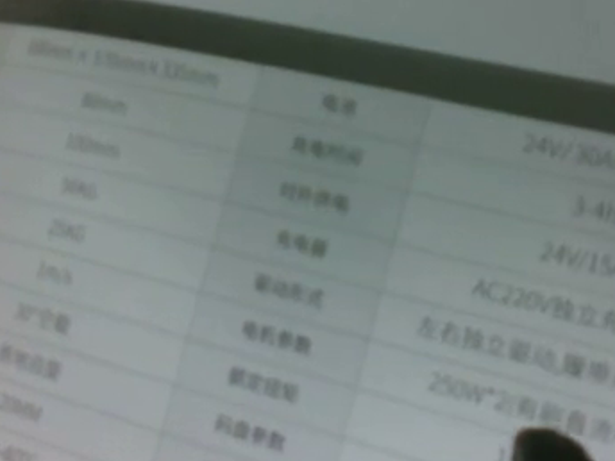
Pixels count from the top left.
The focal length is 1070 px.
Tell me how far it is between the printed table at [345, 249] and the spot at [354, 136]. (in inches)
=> 0.8 in
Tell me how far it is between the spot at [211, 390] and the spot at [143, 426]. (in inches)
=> 0.6 in
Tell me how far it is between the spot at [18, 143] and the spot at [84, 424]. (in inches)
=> 2.3 in
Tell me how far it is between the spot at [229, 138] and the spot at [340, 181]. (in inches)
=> 0.9 in
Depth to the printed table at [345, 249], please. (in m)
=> 0.185 m
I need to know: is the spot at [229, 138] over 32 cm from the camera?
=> no
